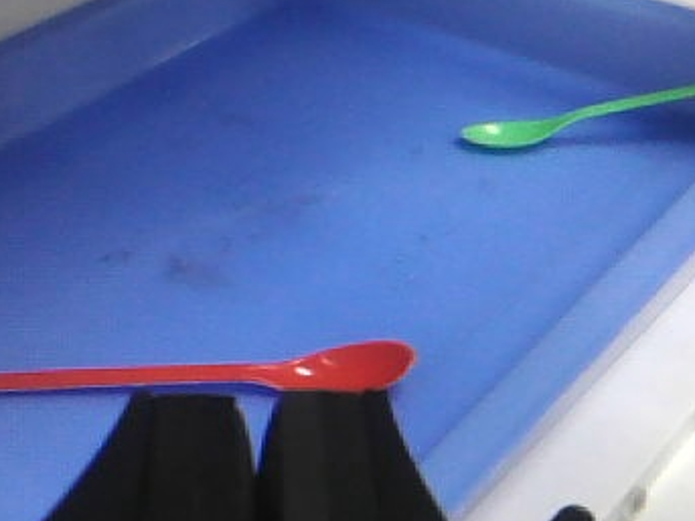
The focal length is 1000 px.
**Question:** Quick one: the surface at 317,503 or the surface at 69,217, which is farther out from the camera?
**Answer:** the surface at 69,217

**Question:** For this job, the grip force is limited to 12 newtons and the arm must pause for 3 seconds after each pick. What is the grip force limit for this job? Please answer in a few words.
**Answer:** 12 newtons

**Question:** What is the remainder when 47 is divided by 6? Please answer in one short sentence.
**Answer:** The remainder is 5.

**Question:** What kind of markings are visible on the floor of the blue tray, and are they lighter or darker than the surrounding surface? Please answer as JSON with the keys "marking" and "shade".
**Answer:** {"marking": "smudges", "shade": "darker"}

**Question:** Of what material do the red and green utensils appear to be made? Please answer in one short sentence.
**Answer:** The utensils appear to be made of plastic.

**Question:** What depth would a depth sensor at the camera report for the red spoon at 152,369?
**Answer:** about 27.3 cm

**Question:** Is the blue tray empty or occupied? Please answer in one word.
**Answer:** Occupied

